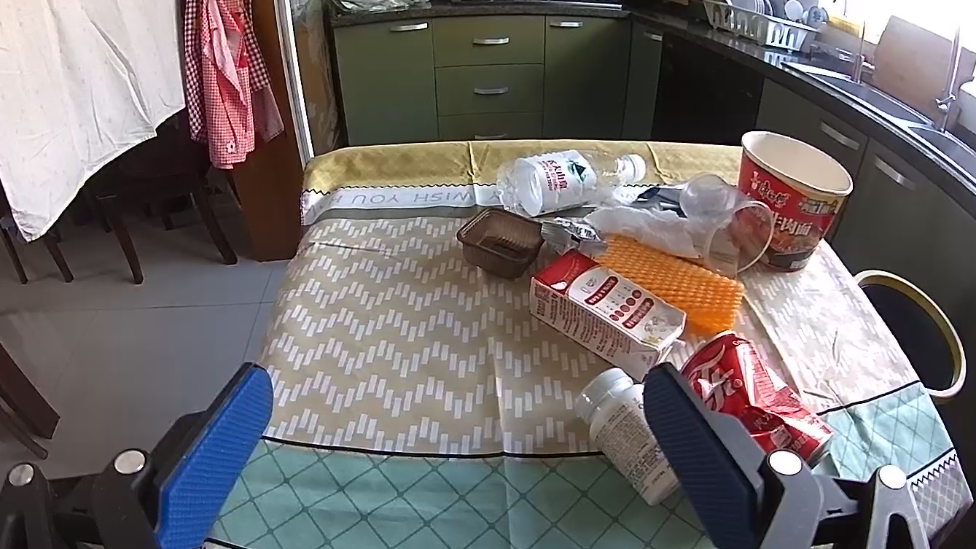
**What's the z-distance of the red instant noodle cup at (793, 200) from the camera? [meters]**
The range from the camera to the red instant noodle cup at (793, 200) is 0.329 m.

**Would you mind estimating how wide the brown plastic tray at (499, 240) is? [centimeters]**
For the brown plastic tray at (499, 240), the width is 7.5 cm.

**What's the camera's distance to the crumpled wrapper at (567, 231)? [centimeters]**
From the viewpoint of this photo, the crumpled wrapper at (567, 231) is 36.3 cm away.

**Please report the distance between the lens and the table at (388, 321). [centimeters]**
In this image, the depth of the table at (388, 321) is roughly 35.7 cm.

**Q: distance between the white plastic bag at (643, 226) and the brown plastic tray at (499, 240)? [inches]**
The brown plastic tray at (499, 240) lies at a distance from the white plastic bag at (643, 226) of about 5.3 in.

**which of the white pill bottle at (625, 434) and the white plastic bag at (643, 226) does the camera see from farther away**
In terms of distance to the camera, between the white pill bottle at (625, 434) and the white plastic bag at (643, 226) the larger belongs to the white plastic bag.

